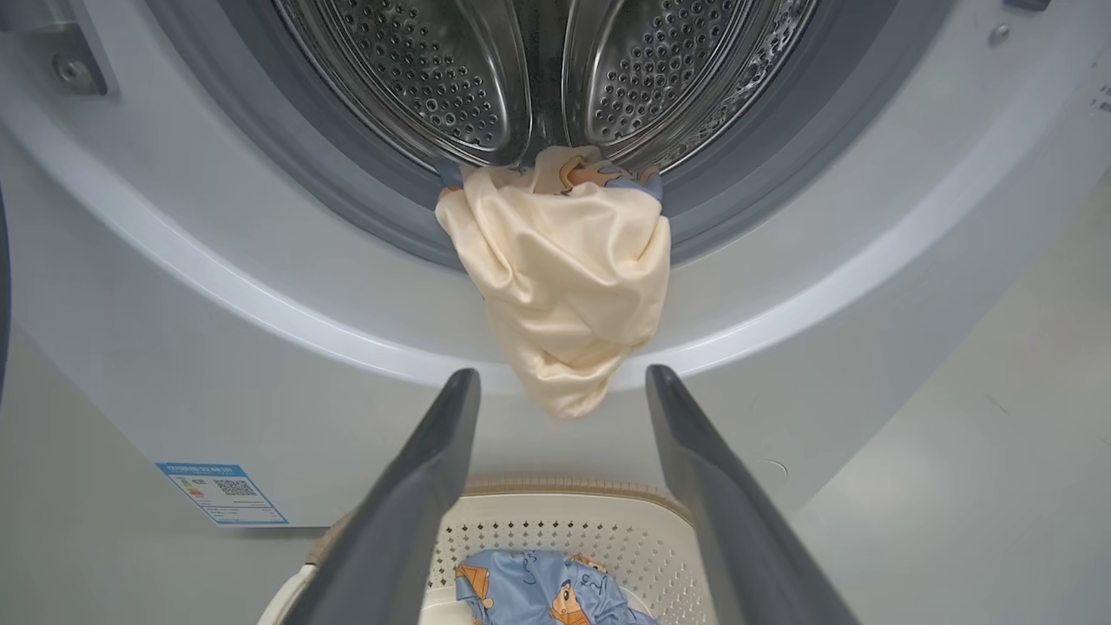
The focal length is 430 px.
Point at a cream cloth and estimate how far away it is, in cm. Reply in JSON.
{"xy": [561, 240], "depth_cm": 17.1}
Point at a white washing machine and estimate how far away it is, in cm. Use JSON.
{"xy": [873, 133], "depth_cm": 17.3}
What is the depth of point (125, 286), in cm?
18.4
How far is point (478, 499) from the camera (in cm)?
28.9
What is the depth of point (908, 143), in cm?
17.6
